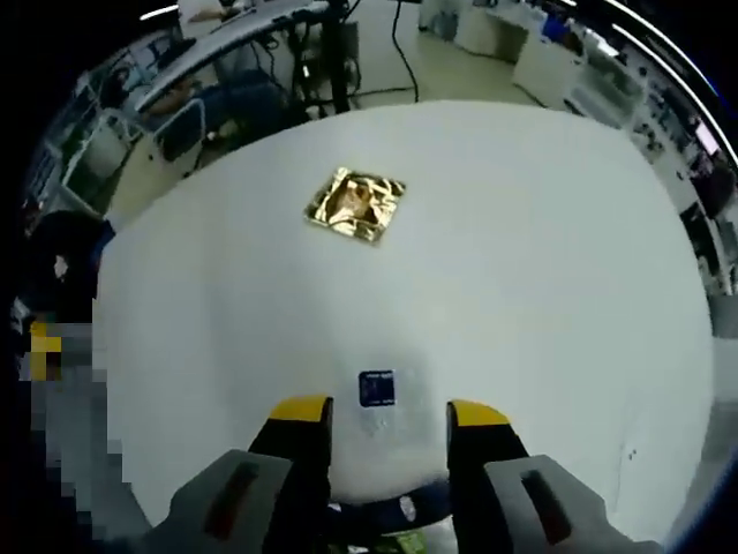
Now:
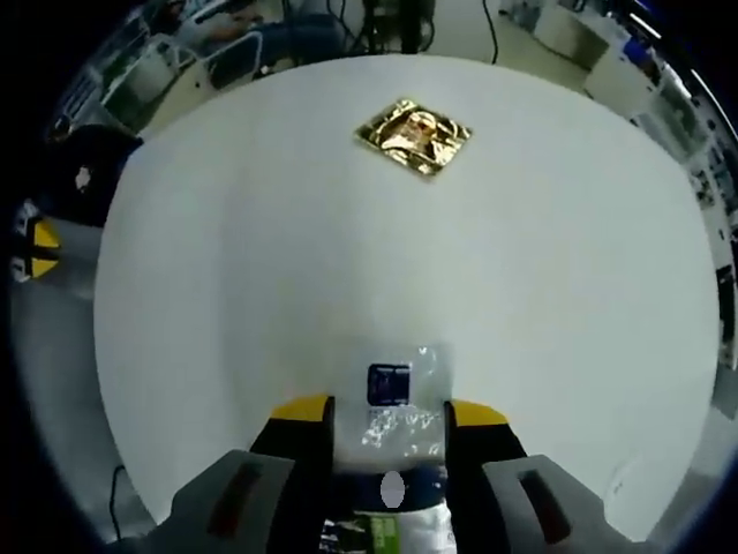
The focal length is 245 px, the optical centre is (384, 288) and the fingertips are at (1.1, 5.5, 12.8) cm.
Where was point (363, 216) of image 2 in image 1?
[327, 289]
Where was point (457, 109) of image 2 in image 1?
[389, 163]
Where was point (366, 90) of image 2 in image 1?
[304, 165]
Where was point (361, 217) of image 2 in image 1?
[326, 290]
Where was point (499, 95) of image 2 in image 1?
[425, 134]
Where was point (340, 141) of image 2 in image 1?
[291, 223]
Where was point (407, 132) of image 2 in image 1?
[348, 203]
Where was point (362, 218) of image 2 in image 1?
[327, 291]
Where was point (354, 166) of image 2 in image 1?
[308, 245]
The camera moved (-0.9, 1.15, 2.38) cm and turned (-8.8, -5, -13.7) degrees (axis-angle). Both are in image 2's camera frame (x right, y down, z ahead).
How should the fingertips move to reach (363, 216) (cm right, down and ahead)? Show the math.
Same point in image 1: (327, 289)
Lens distortion: too large to triangulate
Estimated depth ≈ 13.3 cm
Right of the camera = (x - centre x) · depth / focal length = (363 - 384) · 13.3 / 245 = -1.1 cm
Down from the camera = (y - centre y) · depth / focal length = (216 - 288) · 13.3 / 245 = -3.9 cm
From the fingertips = (right, down, depth) - fingertips = (-1.1, -3.9, 13.3) - (1.1, 5.5, 12.8) = (-2.2, -9.4, 0.5) cm
Would closing now pinch that exact spot? no
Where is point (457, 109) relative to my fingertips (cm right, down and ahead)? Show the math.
Same point in image 1: (389, 163)
Lens distortion: too large to triangulate
Estimated depth ≈ 14.8 cm
Right of the camera ≈ 5.7 cm
Down from the camera ≈ -14.1 cm
From the fingertips = (right, down, depth) - fingertips = (5.7, -14.1, 14.8) - (1.1, 5.5, 12.8) = (4.6, -19.6, 2.0) cm
Would closing now pinch that exact spot? no
